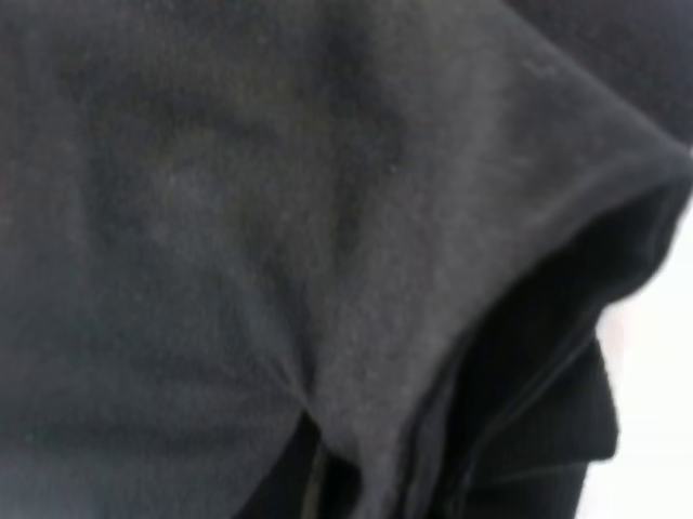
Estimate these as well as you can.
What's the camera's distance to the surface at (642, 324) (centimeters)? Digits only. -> 13
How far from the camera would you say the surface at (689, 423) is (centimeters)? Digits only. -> 13
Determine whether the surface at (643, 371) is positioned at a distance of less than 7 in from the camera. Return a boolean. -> True
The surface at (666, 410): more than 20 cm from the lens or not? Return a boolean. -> False
